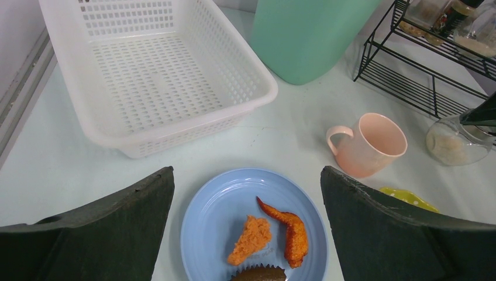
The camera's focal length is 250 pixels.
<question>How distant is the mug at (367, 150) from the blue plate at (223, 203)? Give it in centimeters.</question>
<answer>Straight line: 23.7 cm.</answer>
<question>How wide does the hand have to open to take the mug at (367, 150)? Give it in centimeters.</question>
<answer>Roughly 11.6 cm.</answer>
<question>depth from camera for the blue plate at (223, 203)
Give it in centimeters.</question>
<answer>36.2 cm, roughly.</answer>
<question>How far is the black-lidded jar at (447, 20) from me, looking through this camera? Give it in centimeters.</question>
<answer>48.0 cm from the camera.</answer>
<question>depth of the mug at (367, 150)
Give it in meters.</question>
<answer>I'd estimate 0.392 m.</answer>
